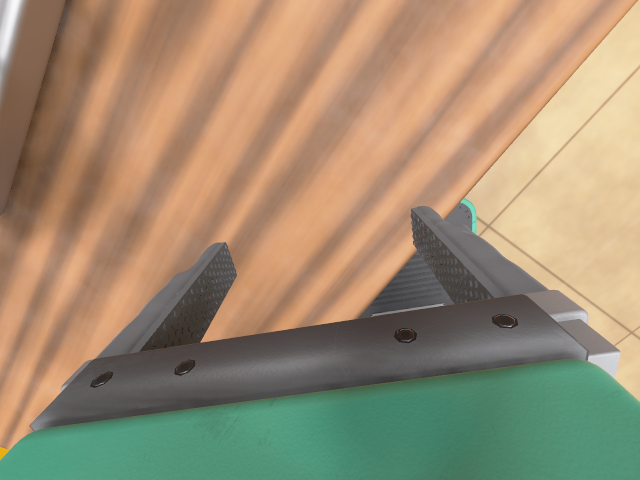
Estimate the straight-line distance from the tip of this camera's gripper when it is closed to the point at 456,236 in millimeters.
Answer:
81

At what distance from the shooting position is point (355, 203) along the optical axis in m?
0.292

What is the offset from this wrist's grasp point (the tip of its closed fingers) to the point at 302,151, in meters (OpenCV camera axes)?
(-0.016, -0.081, 0.089)

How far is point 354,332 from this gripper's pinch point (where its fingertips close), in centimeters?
11.7

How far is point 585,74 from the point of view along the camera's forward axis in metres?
0.994

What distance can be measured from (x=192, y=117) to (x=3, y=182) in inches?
7.12

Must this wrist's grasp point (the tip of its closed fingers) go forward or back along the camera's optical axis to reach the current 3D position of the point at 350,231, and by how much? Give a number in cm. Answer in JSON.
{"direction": "forward", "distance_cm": 11.7}

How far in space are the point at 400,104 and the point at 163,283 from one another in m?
0.293

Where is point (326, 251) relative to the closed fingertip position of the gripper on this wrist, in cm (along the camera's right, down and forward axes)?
(0.7, 1.0, 12.6)

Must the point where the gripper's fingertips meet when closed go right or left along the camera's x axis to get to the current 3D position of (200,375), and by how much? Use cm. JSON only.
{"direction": "left", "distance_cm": 2.6}

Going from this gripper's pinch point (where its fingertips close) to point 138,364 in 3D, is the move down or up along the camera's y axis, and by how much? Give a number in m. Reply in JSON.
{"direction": "down", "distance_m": 0.028}

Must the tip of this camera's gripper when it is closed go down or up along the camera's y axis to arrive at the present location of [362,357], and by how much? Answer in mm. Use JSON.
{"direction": "down", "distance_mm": 22}

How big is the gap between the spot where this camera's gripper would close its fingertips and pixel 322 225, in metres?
0.116

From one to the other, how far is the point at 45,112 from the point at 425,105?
326 millimetres

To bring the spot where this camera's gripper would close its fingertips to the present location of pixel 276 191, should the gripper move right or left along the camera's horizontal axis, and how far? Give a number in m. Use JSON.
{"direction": "left", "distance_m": 0.041}

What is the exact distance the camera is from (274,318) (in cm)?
34.3

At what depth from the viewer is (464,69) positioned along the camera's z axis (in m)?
0.249

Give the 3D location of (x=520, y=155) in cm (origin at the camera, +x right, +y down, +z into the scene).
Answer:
(71.4, -30.1, 109.2)

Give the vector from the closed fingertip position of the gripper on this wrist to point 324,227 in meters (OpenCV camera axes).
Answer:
(0.005, -0.014, 0.116)

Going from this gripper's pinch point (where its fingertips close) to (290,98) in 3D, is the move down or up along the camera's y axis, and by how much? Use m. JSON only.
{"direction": "up", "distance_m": 0.121}
